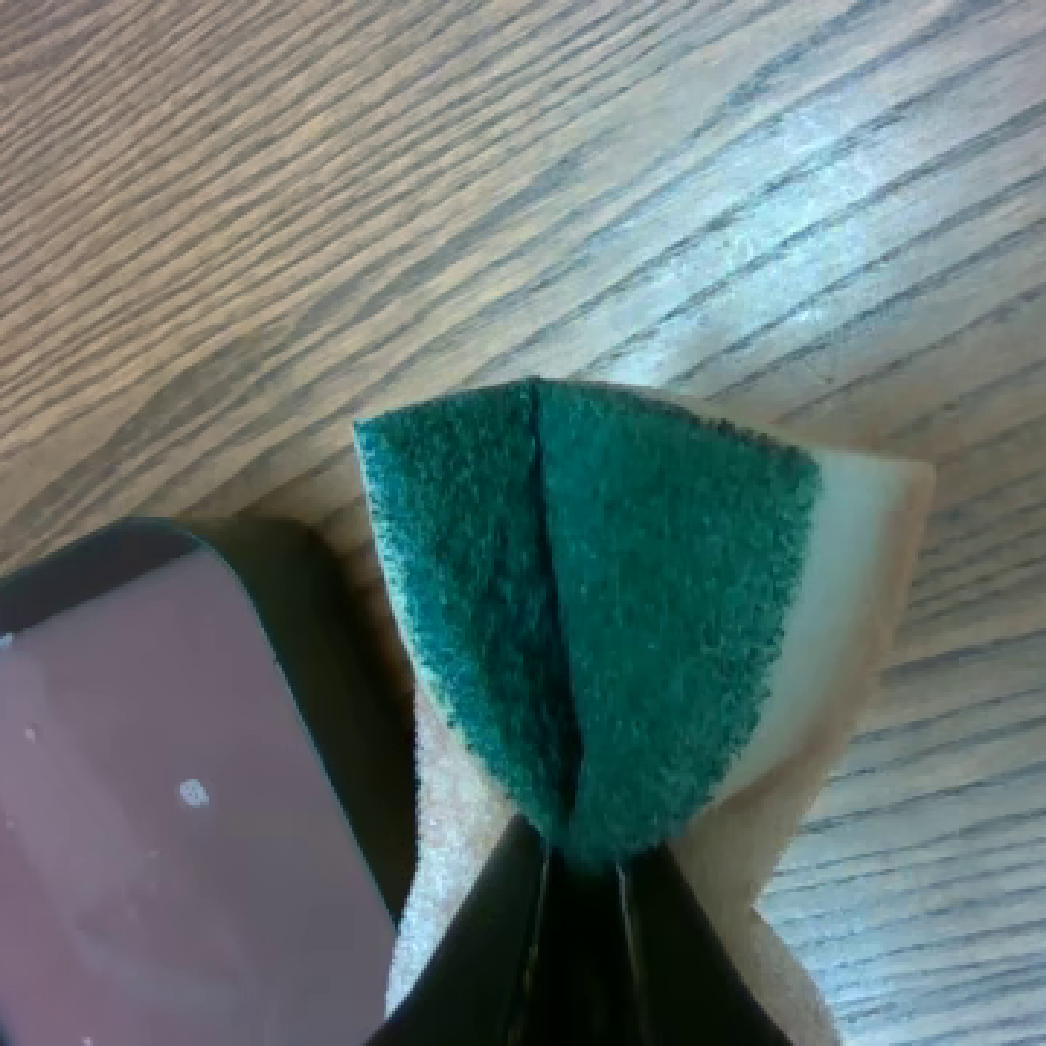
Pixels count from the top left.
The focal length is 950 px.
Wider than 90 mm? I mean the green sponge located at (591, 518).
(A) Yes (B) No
B
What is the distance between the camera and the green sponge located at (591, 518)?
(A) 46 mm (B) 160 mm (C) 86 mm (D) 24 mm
C
